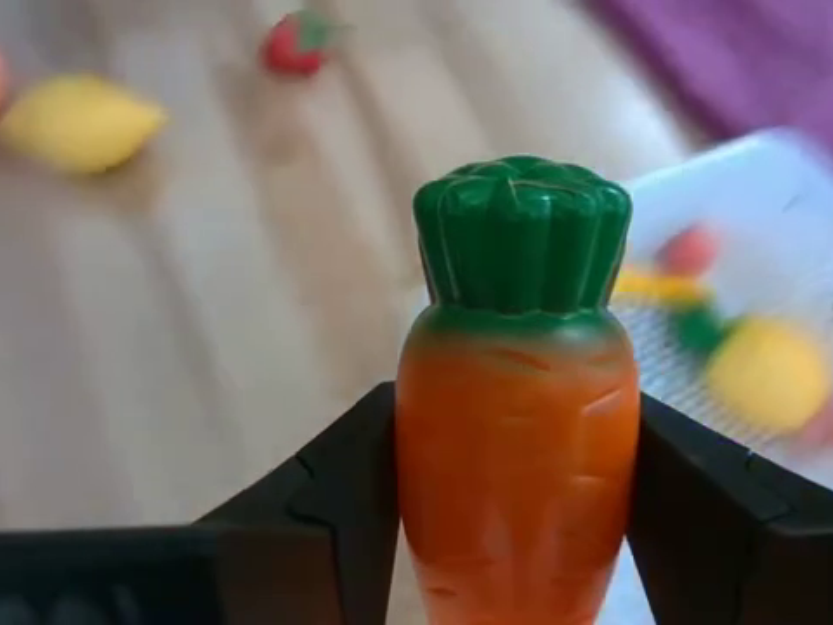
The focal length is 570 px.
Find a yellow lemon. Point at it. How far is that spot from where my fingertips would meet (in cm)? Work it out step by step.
Where the fingertips would meet: at (519, 407), depth ≈ 10.9 cm
Yellow lemon: at (78, 124), depth ≈ 25.6 cm
Forward = object depth - fingertip depth = 25.6 - 10.9 = 14.7 cm
Right of the fingertips ≈ -18.7 cm
Down from the fingertips ≈ -10.4 cm
Total distance = √(forward² + right² + down²) = √(14.7² + (-18.7)² + (-10.4)²) = 26.0 cm
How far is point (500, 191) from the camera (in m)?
0.078
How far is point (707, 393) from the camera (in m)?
0.288
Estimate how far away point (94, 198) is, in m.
0.276
